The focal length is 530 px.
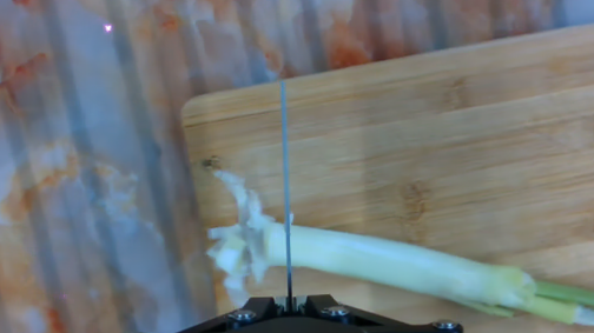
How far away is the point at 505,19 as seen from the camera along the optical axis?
1.153ft

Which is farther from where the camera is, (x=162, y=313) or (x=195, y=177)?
(x=162, y=313)

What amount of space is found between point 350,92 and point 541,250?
0.163m

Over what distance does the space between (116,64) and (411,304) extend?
24.8 cm

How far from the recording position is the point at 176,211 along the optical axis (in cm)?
35.4

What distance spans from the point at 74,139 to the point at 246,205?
0.395ft

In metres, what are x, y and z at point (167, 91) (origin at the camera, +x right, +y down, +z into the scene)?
(-0.084, -0.049, 0.346)

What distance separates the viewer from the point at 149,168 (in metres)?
0.351

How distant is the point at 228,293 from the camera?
34.4 cm

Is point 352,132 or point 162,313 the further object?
point 162,313

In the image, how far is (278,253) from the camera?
1.112 feet

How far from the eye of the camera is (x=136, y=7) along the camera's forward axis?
1.115 ft

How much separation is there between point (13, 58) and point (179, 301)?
191 millimetres

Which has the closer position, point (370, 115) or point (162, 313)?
point (370, 115)

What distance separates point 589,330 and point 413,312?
0.122m

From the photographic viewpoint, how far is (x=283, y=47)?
34.7 cm

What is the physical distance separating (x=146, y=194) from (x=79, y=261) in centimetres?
6.3

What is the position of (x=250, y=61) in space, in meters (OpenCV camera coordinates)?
(-0.030, -0.068, 0.347)

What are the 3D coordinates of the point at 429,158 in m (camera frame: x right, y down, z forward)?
(0.085, -0.005, 0.341)

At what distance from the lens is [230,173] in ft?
1.102

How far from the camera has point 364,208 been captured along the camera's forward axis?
34.2cm
